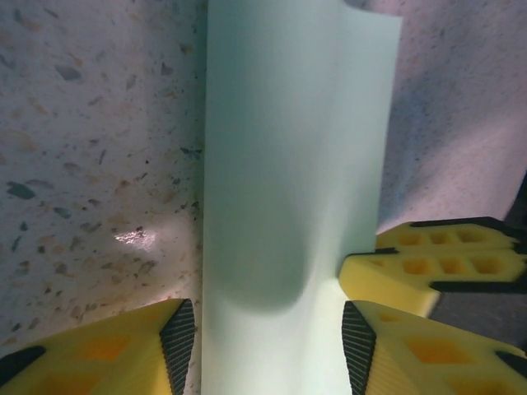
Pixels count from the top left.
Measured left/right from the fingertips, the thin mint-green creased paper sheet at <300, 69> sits 0.8 centimetres to the right.
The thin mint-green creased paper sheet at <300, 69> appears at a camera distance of 8.7 centimetres.
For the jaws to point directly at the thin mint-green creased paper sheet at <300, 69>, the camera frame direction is up.
